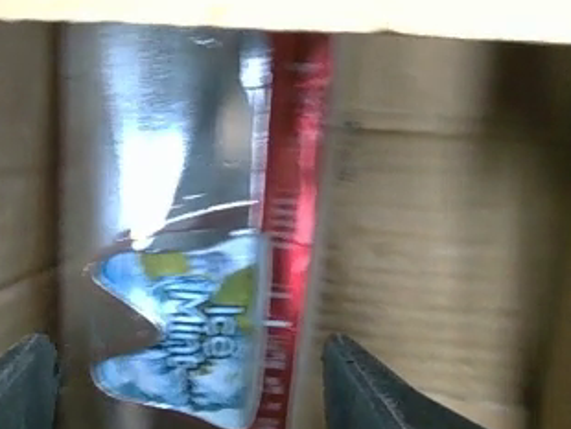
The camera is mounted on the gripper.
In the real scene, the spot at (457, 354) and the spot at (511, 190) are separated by 60 mm, point to point.
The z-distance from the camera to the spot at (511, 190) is 253 mm.
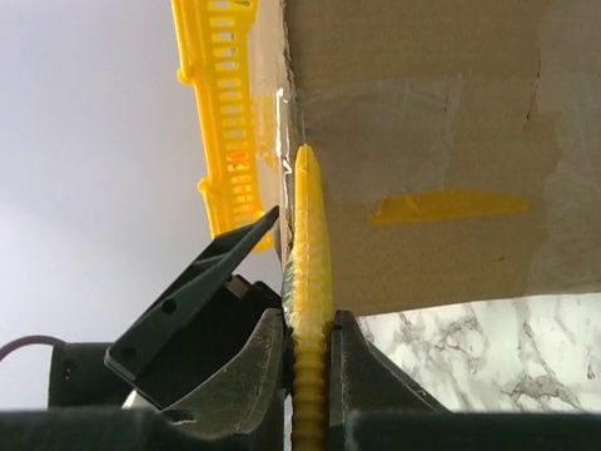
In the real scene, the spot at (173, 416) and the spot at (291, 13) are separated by 147 mm, point to point.
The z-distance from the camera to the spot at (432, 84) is 192 mm.
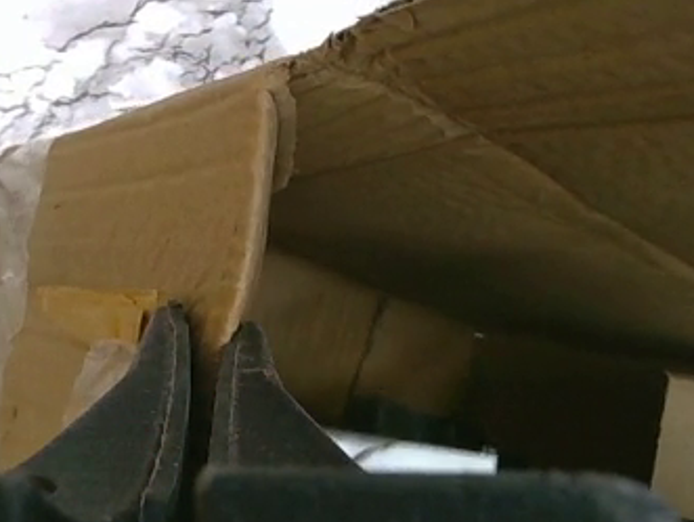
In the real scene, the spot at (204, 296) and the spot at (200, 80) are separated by 228 mm, point to point.
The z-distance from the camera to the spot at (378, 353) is 345 mm.
